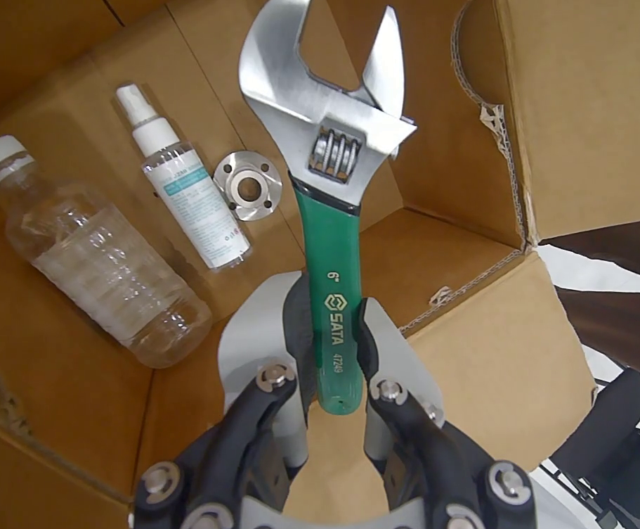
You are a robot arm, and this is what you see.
Prompt: Let me know the depth of the wrench seen at (320, 137). [cm]
Response: 11.0cm.

Prompt: Compared with the point at (520, 270), is the point at (395, 88) closer to the camera? Return a boolean.
Response: True

Prompt: Quick one: depth of the point at (168, 330) (cm)?
Response: 25.9cm.

Prompt: Where along the depth axis is the point at (28, 352), counting from the camera (cm)?
Response: 18.5cm.

Prompt: What distance separates the wrench seen at (320, 137) from the point at (597, 357) (cm)?
Response: 224.2cm.

Prompt: how far between the point at (284, 264) and the point at (168, 330)
[cm]
Response: 11.6cm.

Prompt: Quick check: how far is the point at (520, 270) from the point at (395, 88) (cm)?
Response: 15.6cm.

Prompt: does the point at (284, 264) sit further than 13cm away from the lens
Return a boolean.
Response: True

